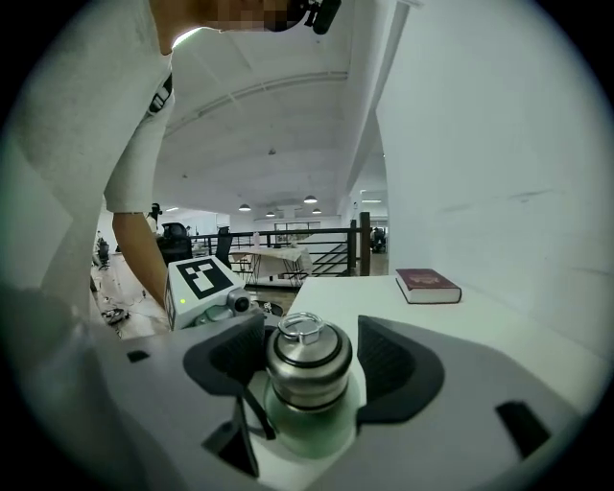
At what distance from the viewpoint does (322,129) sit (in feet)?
10.193

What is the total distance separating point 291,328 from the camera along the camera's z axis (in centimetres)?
7.7

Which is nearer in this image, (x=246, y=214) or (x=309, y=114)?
(x=309, y=114)

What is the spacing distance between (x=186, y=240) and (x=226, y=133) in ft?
10.088

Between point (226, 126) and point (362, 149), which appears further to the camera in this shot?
point (226, 126)

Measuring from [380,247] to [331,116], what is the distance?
4.114 metres

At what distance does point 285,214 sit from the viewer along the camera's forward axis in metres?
5.556

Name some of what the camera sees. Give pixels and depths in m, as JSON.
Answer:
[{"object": "lid", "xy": [307, 359], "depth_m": 0.062}]

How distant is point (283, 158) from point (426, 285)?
470.2cm

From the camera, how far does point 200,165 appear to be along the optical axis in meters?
3.487

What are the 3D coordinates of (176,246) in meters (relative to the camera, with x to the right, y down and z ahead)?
(-1.384, 0.005, 1.169)

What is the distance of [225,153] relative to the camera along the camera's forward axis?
3365 mm

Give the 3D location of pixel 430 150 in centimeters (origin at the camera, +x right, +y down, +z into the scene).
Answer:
(57.9, -46.8, 50.1)

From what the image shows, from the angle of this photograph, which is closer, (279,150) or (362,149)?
(362,149)

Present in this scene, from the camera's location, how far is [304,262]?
201.4 centimetres

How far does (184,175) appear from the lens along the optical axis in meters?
3.693

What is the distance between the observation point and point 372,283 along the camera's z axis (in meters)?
0.530

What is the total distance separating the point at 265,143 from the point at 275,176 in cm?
129.2
